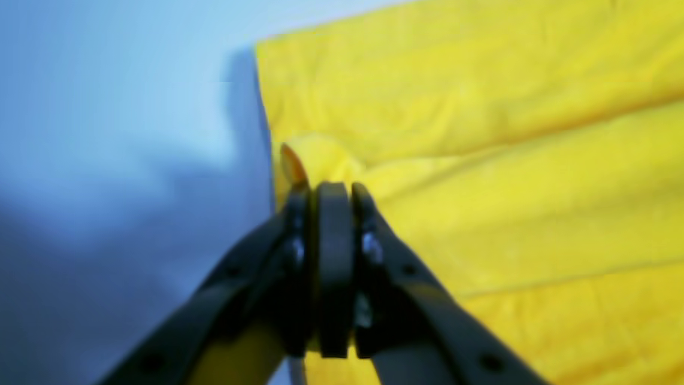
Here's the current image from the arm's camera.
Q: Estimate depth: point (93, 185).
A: Approximately 0.218 metres.
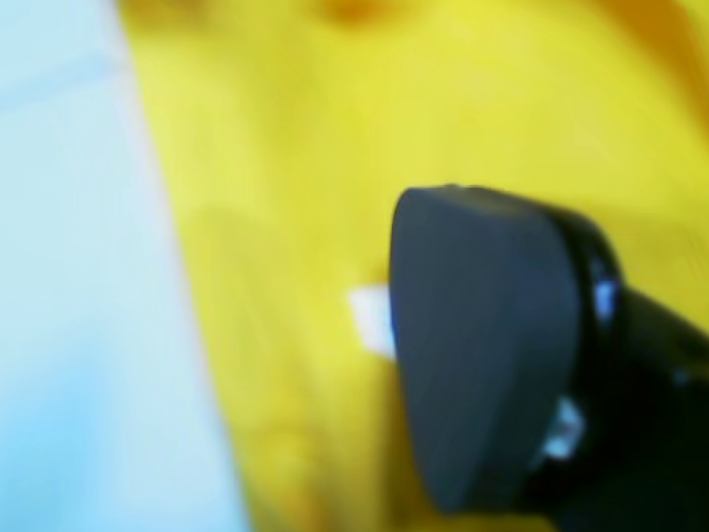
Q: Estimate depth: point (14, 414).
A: Approximately 0.187 metres.
